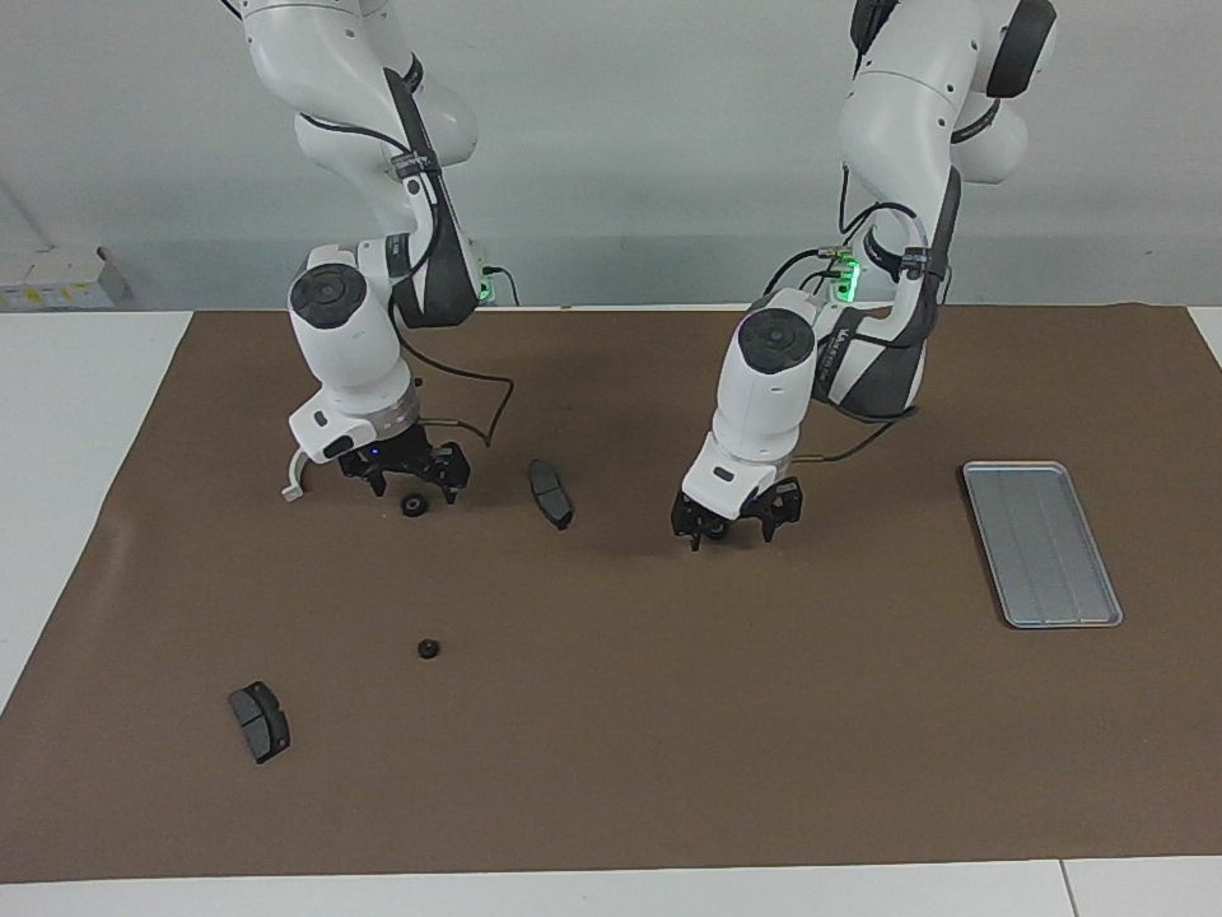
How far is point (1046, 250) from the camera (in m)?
1.999
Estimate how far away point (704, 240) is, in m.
1.929
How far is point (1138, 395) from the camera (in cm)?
116.0
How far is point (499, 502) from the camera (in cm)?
102.8
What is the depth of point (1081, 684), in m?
0.899
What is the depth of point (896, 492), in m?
1.050
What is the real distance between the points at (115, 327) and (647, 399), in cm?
83.2
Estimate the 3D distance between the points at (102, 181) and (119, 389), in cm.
87.7
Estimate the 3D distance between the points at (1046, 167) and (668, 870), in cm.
171.7
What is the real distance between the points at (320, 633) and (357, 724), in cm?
12.5
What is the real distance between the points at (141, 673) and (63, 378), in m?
0.525
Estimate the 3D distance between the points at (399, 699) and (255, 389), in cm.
54.4
